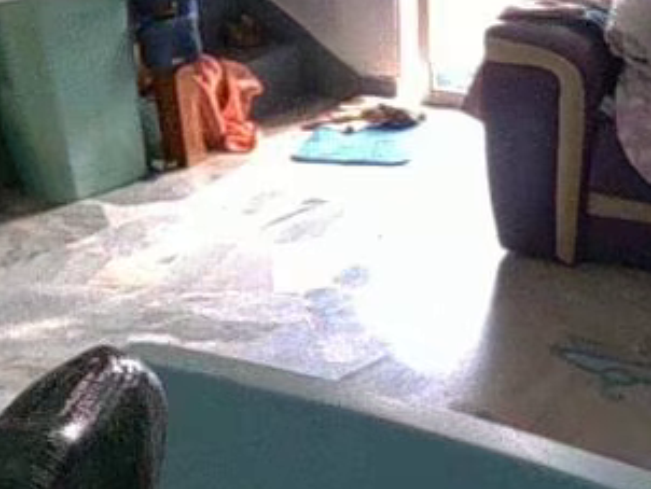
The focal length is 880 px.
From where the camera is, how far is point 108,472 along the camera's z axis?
0.08 m

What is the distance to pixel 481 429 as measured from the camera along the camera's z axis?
402 mm

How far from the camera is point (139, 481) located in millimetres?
89

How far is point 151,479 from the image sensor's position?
0.09 m

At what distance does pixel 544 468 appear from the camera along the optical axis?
1.222 feet

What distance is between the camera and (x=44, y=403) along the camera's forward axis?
85 millimetres
